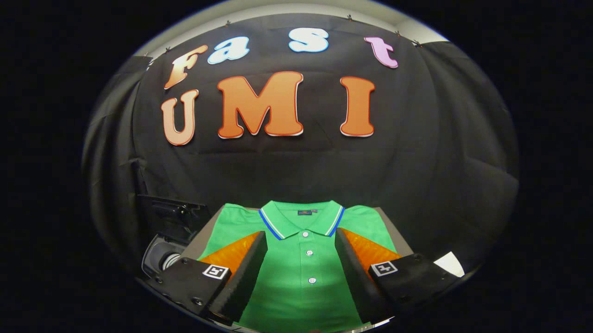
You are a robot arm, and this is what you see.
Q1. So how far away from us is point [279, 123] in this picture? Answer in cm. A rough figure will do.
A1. It's roughly 57 centimeters from the lens.

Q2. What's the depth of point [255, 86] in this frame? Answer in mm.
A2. 506 millimeters, roughly.

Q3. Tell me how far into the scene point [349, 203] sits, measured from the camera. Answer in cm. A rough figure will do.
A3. Looks like 72 centimeters.

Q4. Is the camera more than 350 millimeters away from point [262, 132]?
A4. Yes

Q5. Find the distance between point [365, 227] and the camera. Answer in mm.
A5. Approximately 244 millimeters.

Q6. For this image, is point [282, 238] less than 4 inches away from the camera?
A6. No

